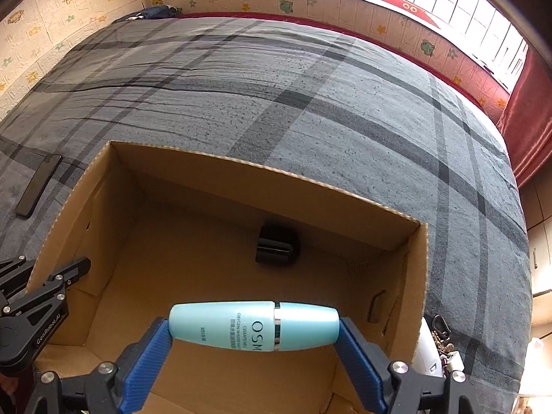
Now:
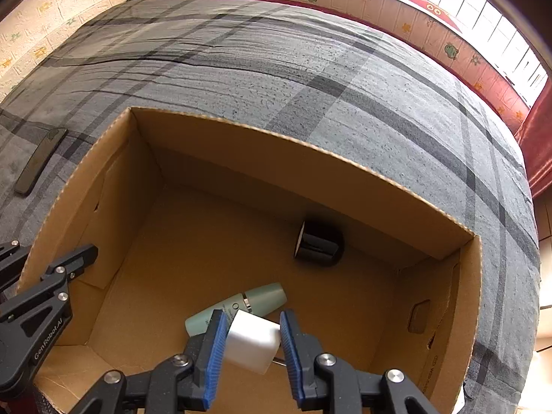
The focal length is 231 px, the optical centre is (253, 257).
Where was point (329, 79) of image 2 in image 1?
[296, 92]
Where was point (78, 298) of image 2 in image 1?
[75, 303]
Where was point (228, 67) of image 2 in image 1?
[202, 90]
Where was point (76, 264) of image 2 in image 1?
[72, 273]
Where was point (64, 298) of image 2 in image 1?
[61, 298]
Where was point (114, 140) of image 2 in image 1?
[99, 170]
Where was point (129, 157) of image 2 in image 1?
[113, 183]
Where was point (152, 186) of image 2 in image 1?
[135, 206]
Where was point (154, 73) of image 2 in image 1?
[137, 100]
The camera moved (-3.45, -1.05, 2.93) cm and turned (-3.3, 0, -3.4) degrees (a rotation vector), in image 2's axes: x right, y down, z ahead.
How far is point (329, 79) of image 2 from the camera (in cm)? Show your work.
In image 1: (296, 92)
Lens distortion: too large to triangulate
Depth by eye ≈ 30.3 cm
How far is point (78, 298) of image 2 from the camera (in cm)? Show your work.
In image 1: (75, 303)
Lens distortion: too large to triangulate
Depth by eye ≈ 16.7 cm
